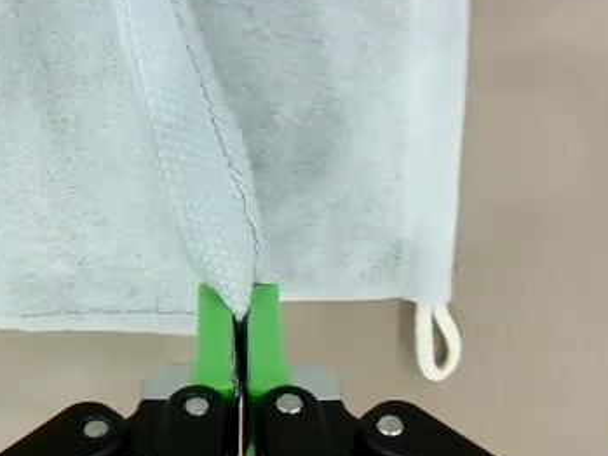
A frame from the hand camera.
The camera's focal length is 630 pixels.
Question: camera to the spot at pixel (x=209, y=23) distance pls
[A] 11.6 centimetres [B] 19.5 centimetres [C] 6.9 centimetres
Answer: [B] 19.5 centimetres

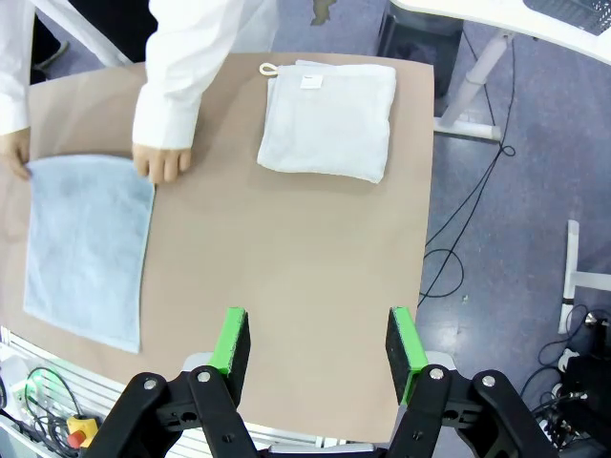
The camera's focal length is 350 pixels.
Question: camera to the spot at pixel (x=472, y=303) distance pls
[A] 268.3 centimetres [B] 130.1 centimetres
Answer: [B] 130.1 centimetres

